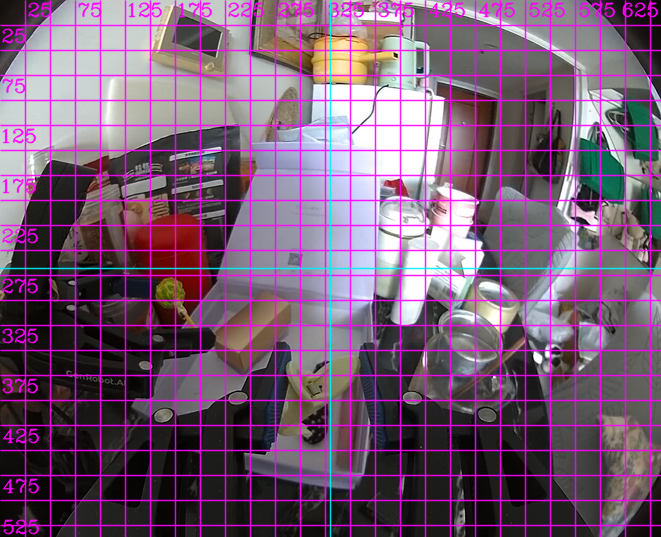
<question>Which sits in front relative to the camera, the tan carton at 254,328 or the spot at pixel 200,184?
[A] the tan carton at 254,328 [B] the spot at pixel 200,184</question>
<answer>[A]</answer>
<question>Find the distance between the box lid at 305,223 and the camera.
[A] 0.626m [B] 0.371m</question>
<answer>[B]</answer>
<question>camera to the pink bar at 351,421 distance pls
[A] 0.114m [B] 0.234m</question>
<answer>[B]</answer>
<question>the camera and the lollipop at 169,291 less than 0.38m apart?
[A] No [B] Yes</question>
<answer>[B]</answer>
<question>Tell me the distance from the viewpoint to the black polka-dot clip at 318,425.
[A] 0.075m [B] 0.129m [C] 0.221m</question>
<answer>[C]</answer>
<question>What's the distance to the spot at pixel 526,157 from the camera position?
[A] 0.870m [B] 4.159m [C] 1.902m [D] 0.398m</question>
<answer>[C]</answer>
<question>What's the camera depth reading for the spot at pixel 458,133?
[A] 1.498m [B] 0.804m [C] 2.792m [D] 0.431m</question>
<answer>[C]</answer>
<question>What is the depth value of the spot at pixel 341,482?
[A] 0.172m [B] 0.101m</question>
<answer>[A]</answer>
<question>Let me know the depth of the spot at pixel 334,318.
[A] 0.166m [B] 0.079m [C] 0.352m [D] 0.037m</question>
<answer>[C]</answer>
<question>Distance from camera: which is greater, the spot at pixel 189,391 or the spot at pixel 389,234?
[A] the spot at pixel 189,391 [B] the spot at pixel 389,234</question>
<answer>[B]</answer>
